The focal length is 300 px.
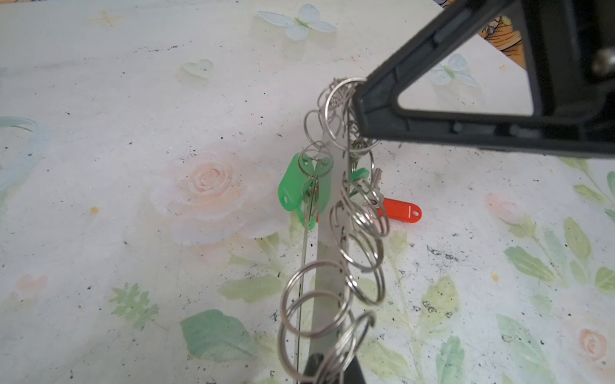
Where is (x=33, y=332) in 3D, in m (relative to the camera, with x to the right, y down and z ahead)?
(-0.169, 0.082, 0.199)

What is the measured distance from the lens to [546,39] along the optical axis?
80mm

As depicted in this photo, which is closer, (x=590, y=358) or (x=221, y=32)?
(x=590, y=358)

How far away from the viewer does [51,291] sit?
21.3 centimetres

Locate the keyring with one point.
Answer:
(329,268)

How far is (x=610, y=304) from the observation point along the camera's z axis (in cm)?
26.2

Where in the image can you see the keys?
(294, 189)

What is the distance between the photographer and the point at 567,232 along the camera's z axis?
1.004 ft

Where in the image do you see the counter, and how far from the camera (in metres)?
(103, 178), 0.268 metres

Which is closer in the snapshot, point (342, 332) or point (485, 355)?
point (342, 332)

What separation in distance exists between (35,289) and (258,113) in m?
0.230

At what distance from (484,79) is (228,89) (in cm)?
39.7

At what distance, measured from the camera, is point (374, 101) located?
97 mm

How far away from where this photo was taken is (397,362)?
21.2 cm

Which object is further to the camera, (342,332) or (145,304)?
(145,304)

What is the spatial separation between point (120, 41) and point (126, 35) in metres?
0.013

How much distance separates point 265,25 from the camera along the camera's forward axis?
1.474 feet

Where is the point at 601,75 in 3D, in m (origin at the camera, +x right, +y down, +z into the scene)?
(0.074, -0.027, 0.069)

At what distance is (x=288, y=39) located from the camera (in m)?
0.436

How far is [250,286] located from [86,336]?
10.4 centimetres
